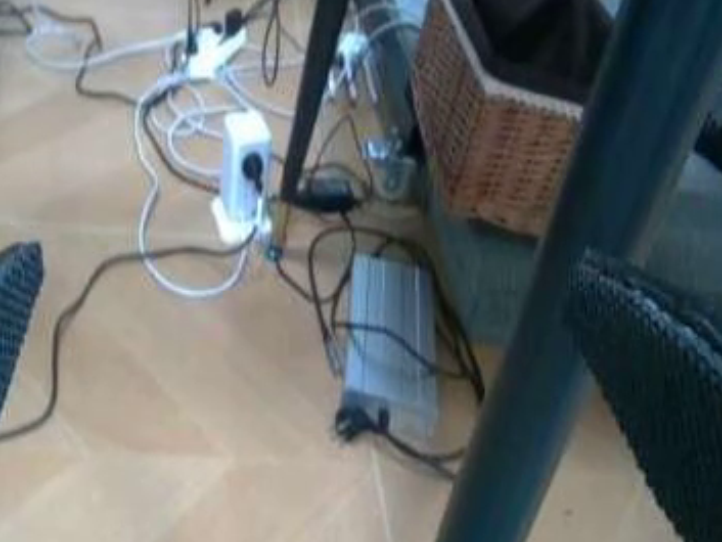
Determine whether point (254, 195) or the black table leg near (563, 238) is closer to the camera. -> the black table leg near (563, 238)
Quick check: how far is point (553, 273) from the black table leg near (563, 238) (millimetres)? -> 14 mm
Of the two, point (160, 64) and point (512, 150), which one is farther back? -> point (160, 64)
How far back from the lens is point (395, 162) (millimetres)? -> 1354 mm
What distance is point (46, 500) from the camera at (millimetres)? -> 793 mm
How far back from the lens is point (553, 273) (millimetres)? -> 345 mm
What's the z-distance of point (608, 540) from the camera (millimetres)? -> 964 mm
Could you tell me how far apart point (512, 150) and point (254, 195) really are (millimetres)? -> 436 mm
